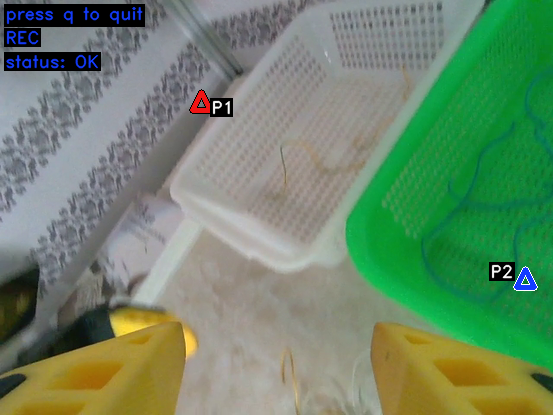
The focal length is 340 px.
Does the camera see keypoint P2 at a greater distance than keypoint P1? No.
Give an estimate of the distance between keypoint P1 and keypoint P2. ~26.9 inches.
